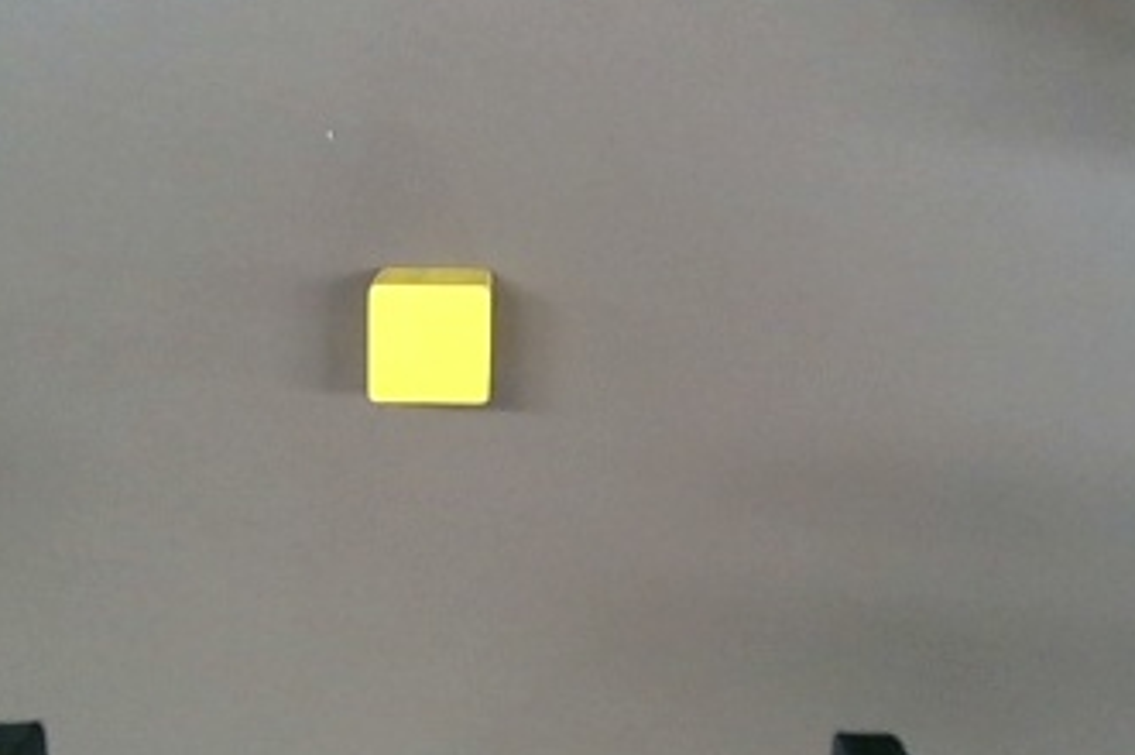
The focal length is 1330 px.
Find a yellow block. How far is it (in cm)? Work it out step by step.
Pixel: (430, 310)
Opposite edges: (430, 269), (430, 403)
Size in the image = 403 - 269 = 134 px
Physical size: about 5.5 cm
Depth = focal length * physical size / size in the image = 1330 * 5.5 / 134 = 54.6 cm
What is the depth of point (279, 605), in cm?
60.5
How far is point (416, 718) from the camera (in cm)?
61.5
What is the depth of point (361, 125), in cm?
57.2
